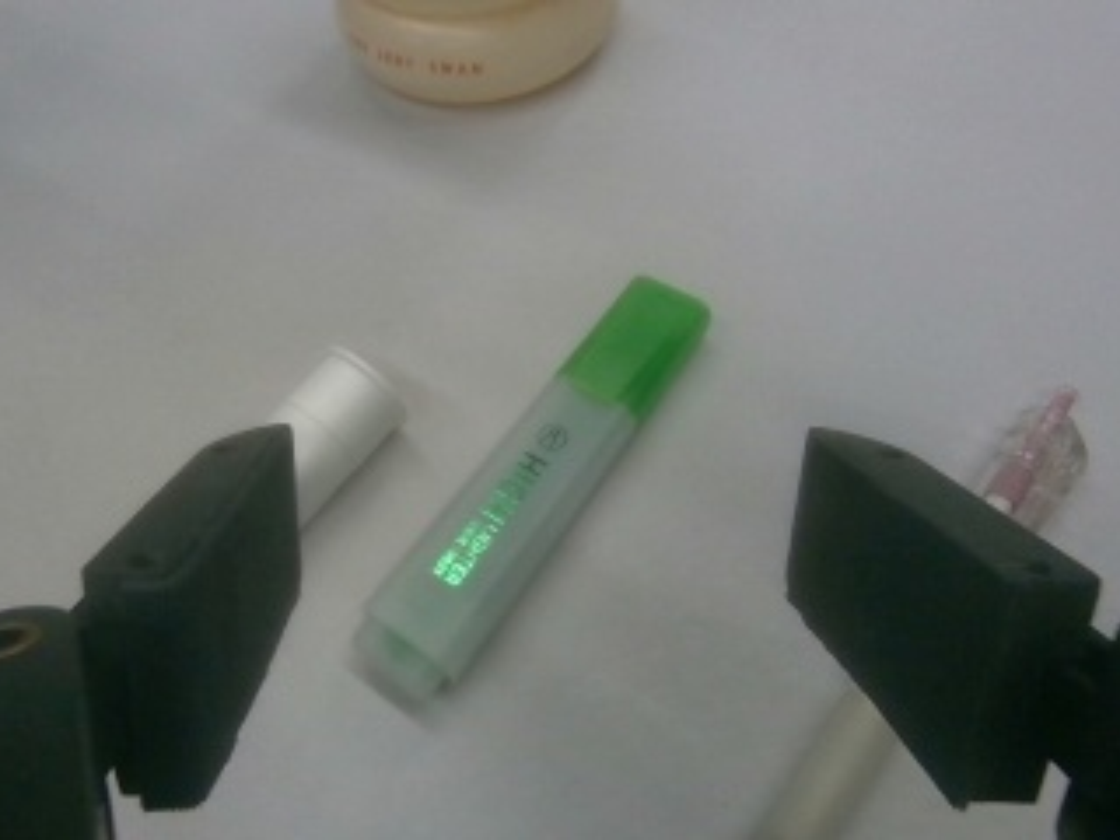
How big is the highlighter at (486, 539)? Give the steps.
True span ≈ 12.2 cm
Endpoints: (379, 691), (666, 289)
Span in pixels = sqrt((666 - 379)^2 + (691 - 289)^2) = 494 px
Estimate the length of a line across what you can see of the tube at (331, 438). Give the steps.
True span ≈ 2.3 cm
Endpoints: (289, 400), (361, 466)
Span in pixels = sqrt((361 - 289)^2 + (466 - 400)^2) = 98 px
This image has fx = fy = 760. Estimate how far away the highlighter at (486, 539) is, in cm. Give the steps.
Distance = focal length * true span / span in pixels = 760 * 12.2 / 494 = 18.8 cm
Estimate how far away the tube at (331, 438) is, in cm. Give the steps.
Distance = focal length * true span / span in pixels = 760 * 2.3 / 98 = 17.8 cm
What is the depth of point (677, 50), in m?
0.273
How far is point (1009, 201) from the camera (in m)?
0.219
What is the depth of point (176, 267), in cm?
24.2
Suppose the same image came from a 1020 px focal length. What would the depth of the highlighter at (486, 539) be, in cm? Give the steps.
Distance = focal length * true span / span in pixels = 1020 * 12.2 / 494 = 25.2 cm
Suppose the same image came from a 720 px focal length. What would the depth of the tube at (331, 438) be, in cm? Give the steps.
Distance = focal length * true span / span in pixels = 720 * 2.3 / 98 = 16.9 cm
